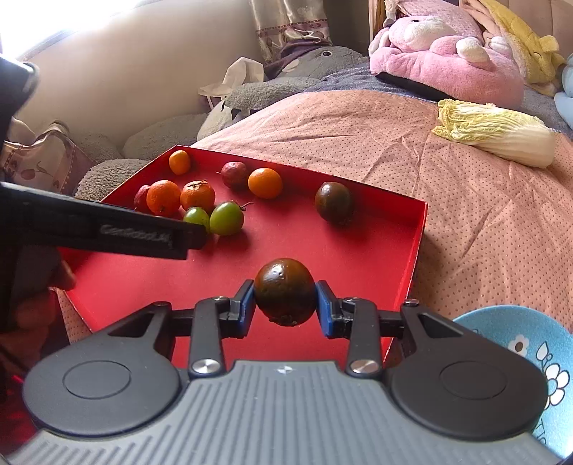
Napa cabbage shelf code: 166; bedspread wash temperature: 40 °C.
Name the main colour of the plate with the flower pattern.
Light blue
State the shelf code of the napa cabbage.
The napa cabbage's shelf code is 166.
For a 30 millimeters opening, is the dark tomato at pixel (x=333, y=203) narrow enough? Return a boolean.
False
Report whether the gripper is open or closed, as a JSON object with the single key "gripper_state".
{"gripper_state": "closed"}
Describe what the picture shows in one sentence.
A black gripper holds a dark, round fruit or vegetable over a red tray with more small round produce in it, on a bed with a napa cabbage, a patterned plate and plush toys.
